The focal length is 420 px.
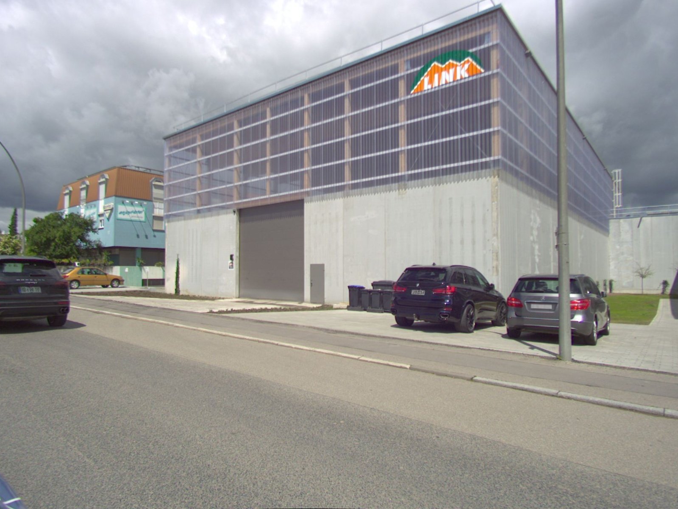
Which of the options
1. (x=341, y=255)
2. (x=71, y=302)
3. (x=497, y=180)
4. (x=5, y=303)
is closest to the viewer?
(x=5, y=303)

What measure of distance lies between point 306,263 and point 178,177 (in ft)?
49.6

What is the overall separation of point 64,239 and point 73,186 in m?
13.0

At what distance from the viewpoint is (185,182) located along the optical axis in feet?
106

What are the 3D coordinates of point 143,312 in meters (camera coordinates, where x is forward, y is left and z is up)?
(13.43, 6.38, -1.83)

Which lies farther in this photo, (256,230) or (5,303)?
(256,230)

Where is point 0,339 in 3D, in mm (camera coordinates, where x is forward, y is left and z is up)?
(7712, 6490, -1582)

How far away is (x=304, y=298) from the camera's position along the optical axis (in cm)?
2476

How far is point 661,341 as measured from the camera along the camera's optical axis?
33.1ft

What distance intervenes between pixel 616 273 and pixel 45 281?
53.7m

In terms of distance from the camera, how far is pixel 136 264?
138 ft

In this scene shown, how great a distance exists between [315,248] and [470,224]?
8880mm

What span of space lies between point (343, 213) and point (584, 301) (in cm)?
1496

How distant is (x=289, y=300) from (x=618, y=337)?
709 inches

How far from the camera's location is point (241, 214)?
93.6 feet

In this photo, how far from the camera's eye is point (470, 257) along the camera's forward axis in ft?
61.6

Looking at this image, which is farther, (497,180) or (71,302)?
(497,180)

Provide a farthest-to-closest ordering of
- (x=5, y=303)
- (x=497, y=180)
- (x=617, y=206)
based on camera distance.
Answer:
(x=617, y=206) > (x=497, y=180) > (x=5, y=303)

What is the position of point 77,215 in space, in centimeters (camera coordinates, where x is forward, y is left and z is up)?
(3799, 2440, 350)

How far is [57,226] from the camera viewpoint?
37.6m

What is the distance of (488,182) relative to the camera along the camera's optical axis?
18.4 metres

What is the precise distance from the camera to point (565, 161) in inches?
291

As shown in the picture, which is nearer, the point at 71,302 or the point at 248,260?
the point at 71,302
